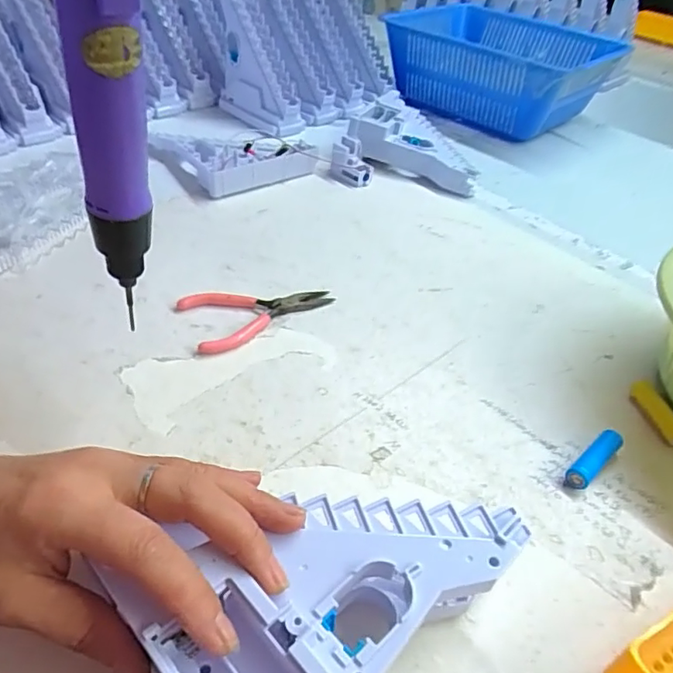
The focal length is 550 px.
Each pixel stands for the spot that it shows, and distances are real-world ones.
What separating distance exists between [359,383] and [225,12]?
0.558 m

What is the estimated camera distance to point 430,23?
81.0 centimetres

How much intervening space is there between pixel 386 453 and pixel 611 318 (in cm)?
25.2

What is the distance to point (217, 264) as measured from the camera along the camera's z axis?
1.549 ft

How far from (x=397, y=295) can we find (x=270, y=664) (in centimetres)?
31.6

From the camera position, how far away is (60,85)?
0.615 metres

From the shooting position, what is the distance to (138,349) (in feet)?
1.259

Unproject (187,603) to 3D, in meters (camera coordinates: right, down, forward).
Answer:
(-0.054, 0.096, 0.193)

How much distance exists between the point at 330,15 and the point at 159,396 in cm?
59.5

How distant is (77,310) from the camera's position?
1.347ft

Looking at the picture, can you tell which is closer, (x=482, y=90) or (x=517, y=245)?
(x=517, y=245)

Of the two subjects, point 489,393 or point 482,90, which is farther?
point 482,90

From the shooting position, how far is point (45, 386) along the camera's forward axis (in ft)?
1.146

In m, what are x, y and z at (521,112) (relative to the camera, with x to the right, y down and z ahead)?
(0.244, -0.295, 0.734)

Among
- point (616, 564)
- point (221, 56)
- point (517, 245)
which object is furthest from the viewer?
point (221, 56)

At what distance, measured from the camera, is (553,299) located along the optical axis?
482 millimetres

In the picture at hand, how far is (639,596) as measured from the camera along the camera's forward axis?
28.4 centimetres

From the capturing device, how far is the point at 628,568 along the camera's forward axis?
0.297 m

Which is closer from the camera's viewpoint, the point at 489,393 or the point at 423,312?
the point at 489,393

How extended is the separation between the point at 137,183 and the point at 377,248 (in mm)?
273

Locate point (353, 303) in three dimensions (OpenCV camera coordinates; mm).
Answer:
(14, -27, 448)

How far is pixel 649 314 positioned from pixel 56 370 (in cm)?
46.6

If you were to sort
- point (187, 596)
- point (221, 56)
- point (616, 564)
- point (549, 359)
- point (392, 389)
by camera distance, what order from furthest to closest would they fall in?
point (221, 56) > point (549, 359) > point (392, 389) > point (616, 564) > point (187, 596)
